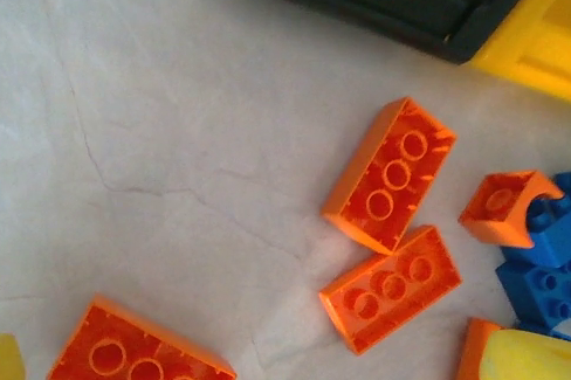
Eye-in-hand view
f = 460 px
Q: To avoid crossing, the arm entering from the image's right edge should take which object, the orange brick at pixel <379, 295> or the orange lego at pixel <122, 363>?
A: the orange brick
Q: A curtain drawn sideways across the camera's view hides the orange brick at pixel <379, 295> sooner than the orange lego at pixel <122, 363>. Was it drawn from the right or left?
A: right
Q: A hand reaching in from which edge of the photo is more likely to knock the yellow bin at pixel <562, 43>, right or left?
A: right
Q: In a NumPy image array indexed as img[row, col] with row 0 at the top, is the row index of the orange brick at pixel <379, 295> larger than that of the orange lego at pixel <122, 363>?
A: no
